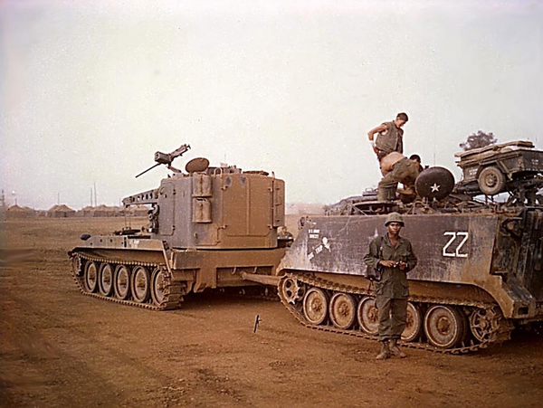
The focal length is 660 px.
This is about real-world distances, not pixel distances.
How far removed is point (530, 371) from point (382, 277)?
6.28 ft

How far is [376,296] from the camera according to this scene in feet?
25.6

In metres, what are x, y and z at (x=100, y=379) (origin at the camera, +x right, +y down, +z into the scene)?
(-1.79, 1.83, 6.90)

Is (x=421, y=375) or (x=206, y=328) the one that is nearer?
(x=421, y=375)

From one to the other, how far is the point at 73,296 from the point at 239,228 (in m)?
4.49

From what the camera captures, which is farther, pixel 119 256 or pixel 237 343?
pixel 119 256

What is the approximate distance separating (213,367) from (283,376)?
0.90 meters

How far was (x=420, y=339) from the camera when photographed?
27.9ft

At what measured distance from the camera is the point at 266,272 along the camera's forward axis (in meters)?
12.8

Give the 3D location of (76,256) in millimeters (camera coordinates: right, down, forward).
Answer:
(-4555, 1226, 15430)

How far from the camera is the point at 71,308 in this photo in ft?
40.4

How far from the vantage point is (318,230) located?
32.3 ft

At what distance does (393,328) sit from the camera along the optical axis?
781 cm

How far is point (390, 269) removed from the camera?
7.70 metres

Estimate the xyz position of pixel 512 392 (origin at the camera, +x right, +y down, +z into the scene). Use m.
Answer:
(2.36, 1.84, 6.47)

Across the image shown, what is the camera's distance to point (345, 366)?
24.6ft

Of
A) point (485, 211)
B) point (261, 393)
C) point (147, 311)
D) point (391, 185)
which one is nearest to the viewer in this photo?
point (261, 393)

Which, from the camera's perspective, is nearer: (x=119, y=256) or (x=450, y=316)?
(x=450, y=316)

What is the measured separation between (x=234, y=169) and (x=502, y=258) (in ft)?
21.2

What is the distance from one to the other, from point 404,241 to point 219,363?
2585mm

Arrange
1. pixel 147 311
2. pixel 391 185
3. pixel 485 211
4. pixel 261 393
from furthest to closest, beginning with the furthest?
pixel 147 311 → pixel 391 185 → pixel 485 211 → pixel 261 393

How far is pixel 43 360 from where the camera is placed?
752 centimetres

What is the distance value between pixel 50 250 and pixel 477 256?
22.6 meters
